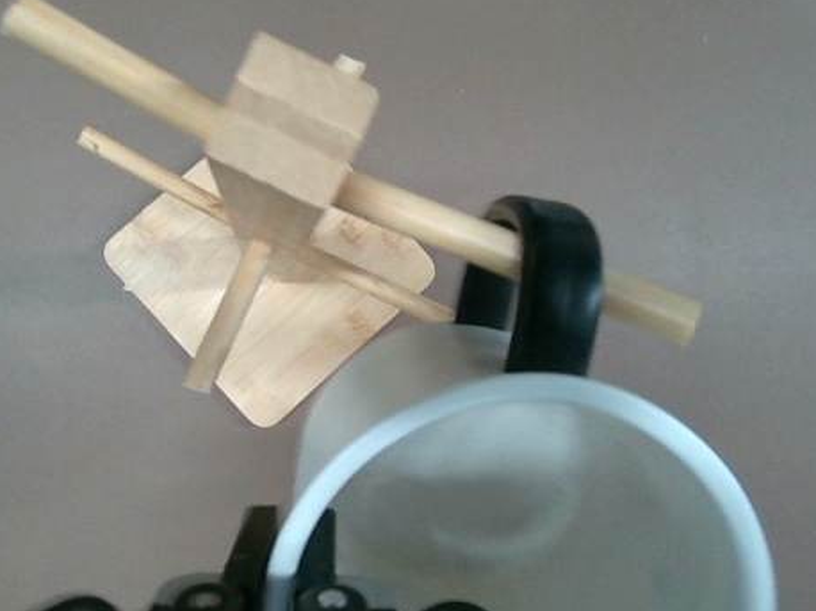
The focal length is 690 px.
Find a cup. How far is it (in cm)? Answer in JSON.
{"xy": [505, 481], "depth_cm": 18.2}
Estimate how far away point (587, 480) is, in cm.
17.1
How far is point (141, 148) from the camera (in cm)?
45.8
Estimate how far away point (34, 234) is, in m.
0.451
